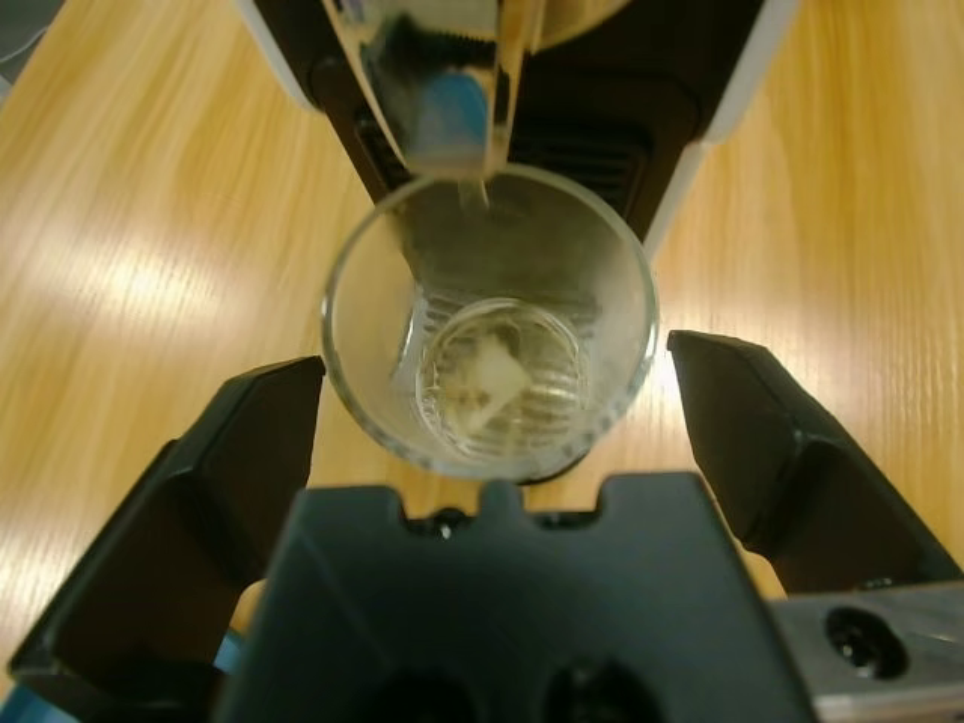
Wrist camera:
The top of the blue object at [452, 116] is 0.152 m above the table.
